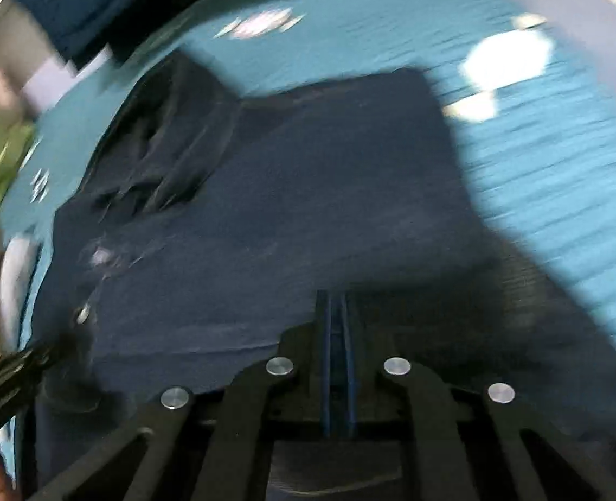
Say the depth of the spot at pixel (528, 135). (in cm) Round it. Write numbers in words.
nineteen centimetres

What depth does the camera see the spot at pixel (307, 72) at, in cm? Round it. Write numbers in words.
thirty-one centimetres

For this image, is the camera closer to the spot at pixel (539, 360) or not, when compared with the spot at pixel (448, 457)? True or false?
false

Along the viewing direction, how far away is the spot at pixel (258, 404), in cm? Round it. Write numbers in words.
seven centimetres

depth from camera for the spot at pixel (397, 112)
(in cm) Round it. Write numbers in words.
twenty-three centimetres

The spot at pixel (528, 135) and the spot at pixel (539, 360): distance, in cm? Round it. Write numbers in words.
sixteen centimetres

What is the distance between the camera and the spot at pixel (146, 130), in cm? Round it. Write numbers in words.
thirty-three centimetres

